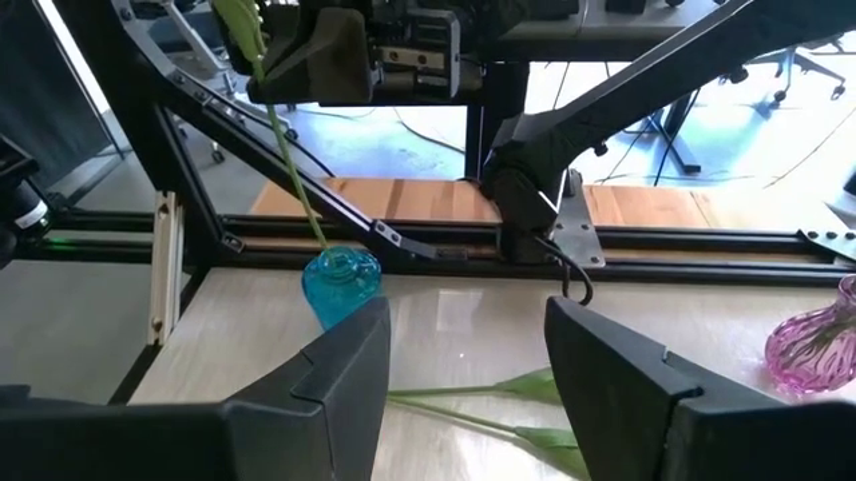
required lateral move for the leaf seen at (532, 386) = Right
fingertips → the blue vase seen at (340, 281) = 28.1 centimeters
forward gap from the jaw tips along the tool axis to the pink vase seen at (809, 353) = 20.3 centimeters
shift to point the fingers at the pink vase seen at (809, 353) = Right by 29.7 centimeters and down by 15.6 centimeters
the leaf seen at (532, 386) depth = 37.5 centimeters
